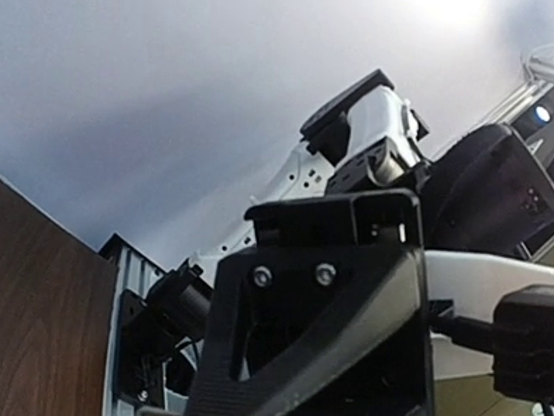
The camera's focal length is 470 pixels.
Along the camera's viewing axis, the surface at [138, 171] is 0.703m out.
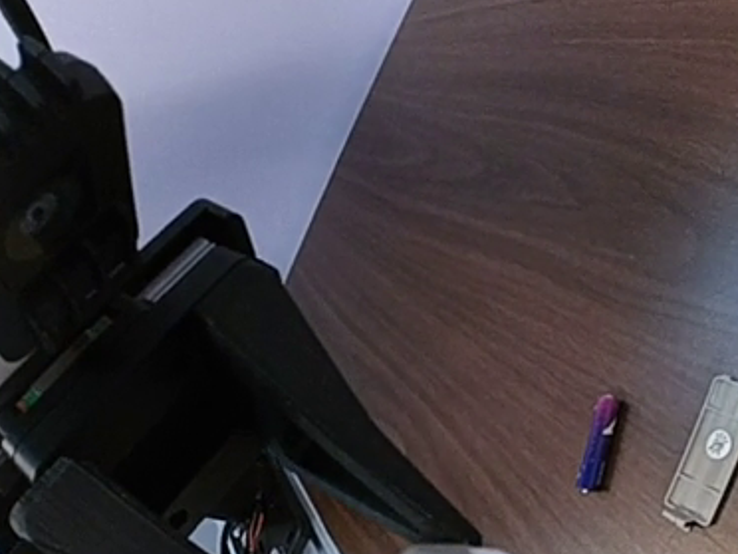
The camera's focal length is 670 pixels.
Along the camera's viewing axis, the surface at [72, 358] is 0.141m out.
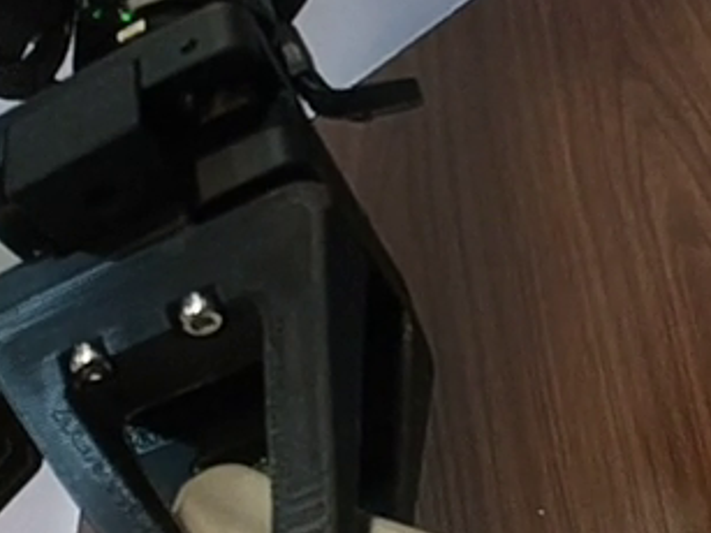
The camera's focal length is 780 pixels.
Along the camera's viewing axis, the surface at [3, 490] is 0.163m out.
